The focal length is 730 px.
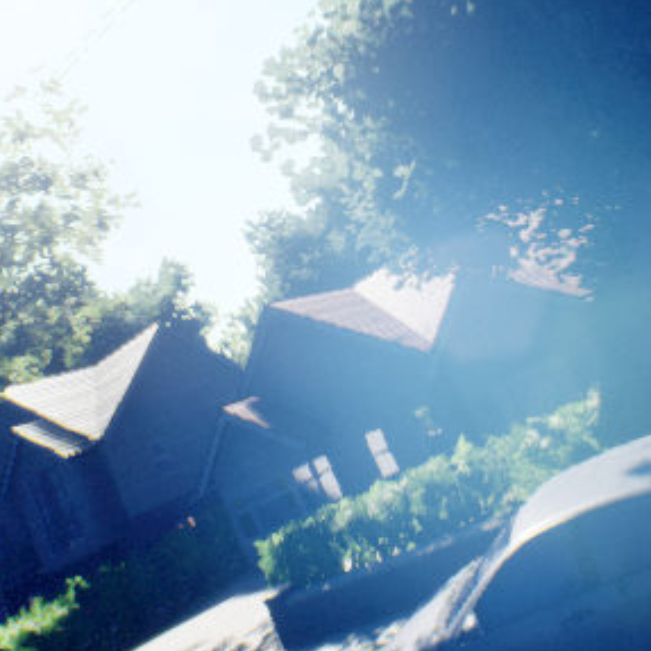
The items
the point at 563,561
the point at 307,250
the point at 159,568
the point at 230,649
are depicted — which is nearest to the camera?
the point at 563,561

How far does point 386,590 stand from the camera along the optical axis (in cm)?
1239

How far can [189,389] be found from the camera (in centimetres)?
3630

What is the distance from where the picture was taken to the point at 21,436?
1253 inches

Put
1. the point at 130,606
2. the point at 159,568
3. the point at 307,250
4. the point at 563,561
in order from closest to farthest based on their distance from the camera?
the point at 563,561 → the point at 130,606 → the point at 159,568 → the point at 307,250

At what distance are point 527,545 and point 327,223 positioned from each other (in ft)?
216

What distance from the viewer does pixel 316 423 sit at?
25.0 m

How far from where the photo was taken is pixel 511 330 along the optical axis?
19.8m

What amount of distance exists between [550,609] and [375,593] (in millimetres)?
6809

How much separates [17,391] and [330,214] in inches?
1653

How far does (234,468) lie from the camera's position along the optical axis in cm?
2613

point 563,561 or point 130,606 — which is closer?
point 563,561

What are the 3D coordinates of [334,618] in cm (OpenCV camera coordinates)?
(20, 472, 1306)

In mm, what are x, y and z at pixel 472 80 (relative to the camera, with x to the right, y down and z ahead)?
(1922, -3205, 8942)

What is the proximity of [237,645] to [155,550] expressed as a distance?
1215cm

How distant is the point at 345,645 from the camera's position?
11.9 m

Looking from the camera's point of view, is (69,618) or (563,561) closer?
(563,561)

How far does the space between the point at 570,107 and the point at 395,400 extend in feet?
51.4

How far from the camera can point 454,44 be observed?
7795 mm

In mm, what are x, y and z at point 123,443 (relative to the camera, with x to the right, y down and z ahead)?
(-8440, 4651, 32376)

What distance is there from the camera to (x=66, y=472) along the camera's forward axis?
103 ft

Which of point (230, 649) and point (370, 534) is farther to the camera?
point (230, 649)

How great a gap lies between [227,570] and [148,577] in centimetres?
336
